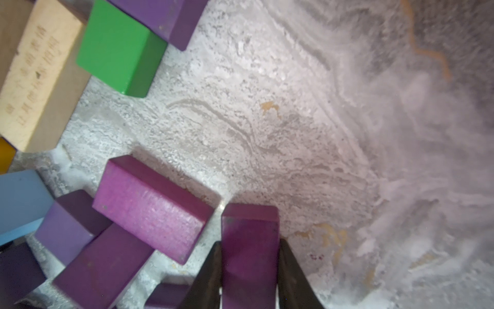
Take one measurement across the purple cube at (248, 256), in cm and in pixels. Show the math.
Actual span ≈ 2.7 cm
Opposite edges: (222, 256), (277, 256)
Span in pixels = 277 − 222 = 55 px
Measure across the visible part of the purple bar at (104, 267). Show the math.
Actual span ≈ 3.0 cm
Opposite edges: (84, 248), (125, 288)
Span in pixels = √((125 − 84)² + (288 − 248)²) = 57 px
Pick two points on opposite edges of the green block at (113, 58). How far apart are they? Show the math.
Actual span ≈ 3.1 cm
Opposite edges: (100, 79), (138, 21)
Span in pixels = √((138 − 100)² + (79 − 21)²) = 69 px
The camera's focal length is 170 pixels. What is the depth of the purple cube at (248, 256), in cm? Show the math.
Distance = focal length × actual span ÷ span in pixels = 170 × 2.7 ÷ 55 = 8.3 cm
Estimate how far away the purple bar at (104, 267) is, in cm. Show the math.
Distance = focal length × actual span ÷ span in pixels = 170 × 3.0 ÷ 57 = 8.9 cm
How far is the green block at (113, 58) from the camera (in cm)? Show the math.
Distance = focal length × actual span ÷ span in pixels = 170 × 3.1 ÷ 69 = 7.6 cm
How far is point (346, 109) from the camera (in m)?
0.08
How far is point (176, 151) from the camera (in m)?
0.10
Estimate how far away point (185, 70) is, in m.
0.09
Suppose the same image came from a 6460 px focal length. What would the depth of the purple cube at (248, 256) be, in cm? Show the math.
Distance = focal length × actual span ÷ span in pixels = 6460 × 2.7 ÷ 55 = 317.1 cm
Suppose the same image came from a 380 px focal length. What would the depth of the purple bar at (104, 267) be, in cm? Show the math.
Distance = focal length × actual span ÷ span in pixels = 380 × 3.0 ÷ 57 = 20.0 cm
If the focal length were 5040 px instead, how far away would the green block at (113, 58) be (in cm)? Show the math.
Distance = focal length × actual span ÷ span in pixels = 5040 × 3.1 ÷ 69 = 226.4 cm
